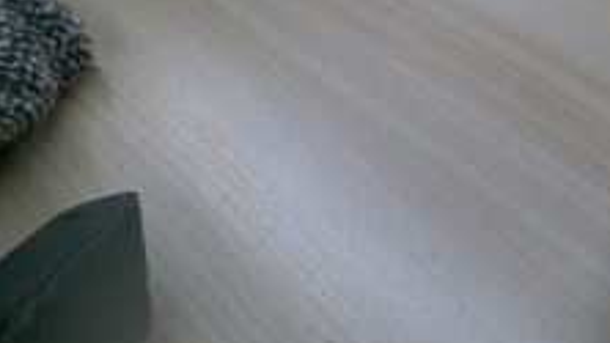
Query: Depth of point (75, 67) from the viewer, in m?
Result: 0.124 m.
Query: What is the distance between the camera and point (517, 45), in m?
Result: 0.124 m.
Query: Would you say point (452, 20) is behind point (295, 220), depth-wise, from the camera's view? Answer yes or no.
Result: Yes.
